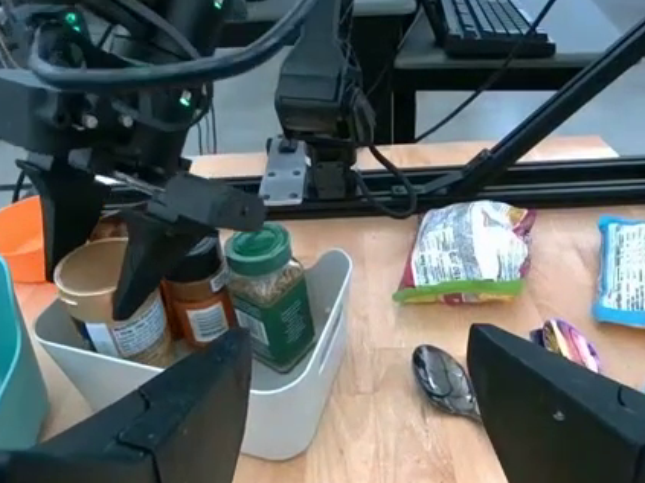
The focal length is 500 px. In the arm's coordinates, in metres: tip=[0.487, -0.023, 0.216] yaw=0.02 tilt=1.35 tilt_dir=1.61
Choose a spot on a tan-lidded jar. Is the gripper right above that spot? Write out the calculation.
Tan-lidded jar: pixel (101, 293)
Where the gripper would land: below the image
Offset right in the image ≈ -0.142 m
Offset up in the image ≈ 0.153 m
Image right, in the arm's axes = (cos(yaw), sin(yaw)) = (cos(0.02), sin(0.02)) = (1.000, 0.020)
Image up, in the arm's axes = (-sin(yaw), cos(yaw)) = (-0.020, 1.000)
Move = offset right × image right + offset up × image up = -0.142 × (1.000, 0.020) + 0.153 × (-0.020, 1.000) = (-0.145, 0.150) m
Target = tip + move = (0.487, -0.023) + (-0.145, 0.150) = (0.342, 0.127) m
Distance to move = √((-0.145)² + 0.150²) = 0.209 m
Lined up (within 0.02 m)? 0.209 ≥ 0.02, so no
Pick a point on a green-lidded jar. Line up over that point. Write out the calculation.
Green-lidded jar: pixel (263, 293)
Where the gripper would land: below the image
Offset right in the image ≈ -0.051 m
Offset up in the image ≈ 0.182 m
Image right, in the arm's axes = (cos(yaw), sin(yaw)) = (cos(0.02), sin(0.02)) = (1.000, 0.020)
Image up, in the arm's axes = (-sin(yaw), cos(yaw)) = (-0.020, 1.000)
Move = offset right × image right + offset up × image up = -0.051 × (1.000, 0.020) + 0.182 × (-0.020, 1.000) = (-0.055, 0.181) m
Target = tip + move = (0.487, -0.023) + (-0.055, 0.181) = (0.432, 0.158) m
Distance to move = √((-0.055)² + 0.181²) = 0.189 m
Lined up before moving (within 0.02 m)? 0.189 ≥ 0.02, so no
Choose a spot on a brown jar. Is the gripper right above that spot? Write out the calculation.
Brown jar: pixel (194, 305)
Where the gripper would land: below the image
Offset right in the image ≈ -0.103 m
Offset up in the image ≈ 0.194 m
Image right, in the arm's axes = (cos(yaw), sin(yaw)) = (cos(0.02), sin(0.02)) = (1.000, 0.020)
Image up, in the arm's axes = (-sin(yaw), cos(yaw)) = (-0.020, 1.000)
Move = offset right × image right + offset up × image up = -0.103 × (1.000, 0.020) + 0.194 × (-0.020, 1.000) = (-0.107, 0.192) m
Target = tip + move = (0.487, -0.023) + (-0.107, 0.192) = (0.380, 0.169) m
Distance to move = √((-0.107)² + 0.192²) = 0.220 m
Lined up (within 0.02 m)? 0.220 ≥ 0.02, so no
